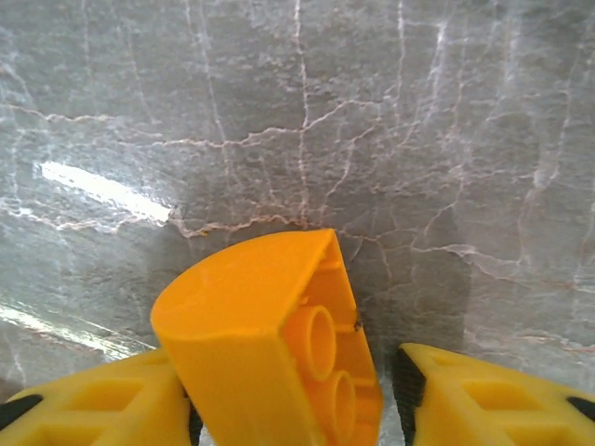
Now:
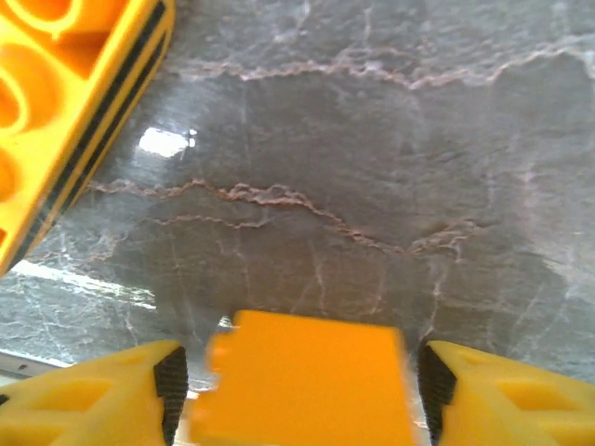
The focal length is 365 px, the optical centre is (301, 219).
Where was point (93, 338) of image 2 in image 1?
out of view
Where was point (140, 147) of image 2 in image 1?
out of view
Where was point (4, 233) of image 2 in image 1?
out of view
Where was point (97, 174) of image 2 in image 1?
out of view
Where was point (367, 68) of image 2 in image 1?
[21, 212]
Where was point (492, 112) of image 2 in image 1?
[121, 252]
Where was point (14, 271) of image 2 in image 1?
out of view
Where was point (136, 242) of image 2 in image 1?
out of view
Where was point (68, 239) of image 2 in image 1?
out of view
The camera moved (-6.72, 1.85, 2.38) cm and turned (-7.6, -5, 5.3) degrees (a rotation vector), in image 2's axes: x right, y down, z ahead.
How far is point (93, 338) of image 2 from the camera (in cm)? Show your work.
Match in image 1: out of view, so can't triangulate
Depth: about 9.7 cm
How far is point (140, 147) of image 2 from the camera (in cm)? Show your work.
Match in image 1: out of view, so can't triangulate
Depth: about 7.1 cm
